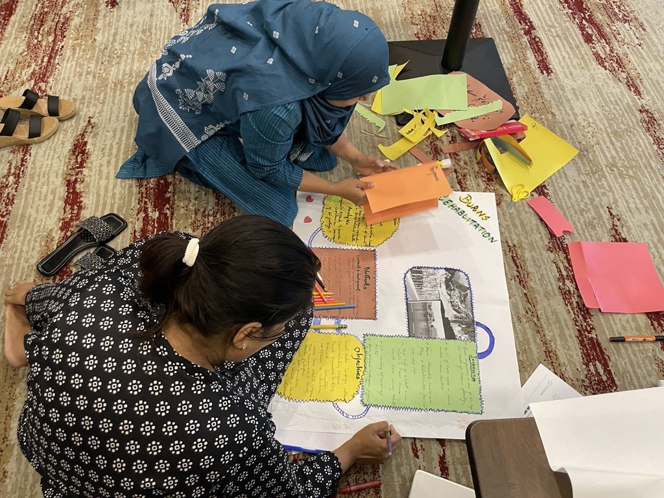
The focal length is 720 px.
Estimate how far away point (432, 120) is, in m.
2.075
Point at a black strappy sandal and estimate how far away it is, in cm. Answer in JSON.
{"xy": [82, 241], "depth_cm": 185.0}
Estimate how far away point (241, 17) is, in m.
1.634
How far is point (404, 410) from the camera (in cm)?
160.6
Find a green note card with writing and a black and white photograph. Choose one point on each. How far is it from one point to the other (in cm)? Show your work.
Green note card with writing: pixel (421, 375), depth ~ 164.0 cm
Black and white photograph: pixel (439, 303), depth ~ 173.4 cm
Difference across the image ~ 16.3 cm
Depth difference = 173.4 - 164.0 = 9.4 cm
Distance = sqrt(difference across the image**2 + depth difference**2) = sqrt(16.3**2 + 9.4**2) = 18.8 cm
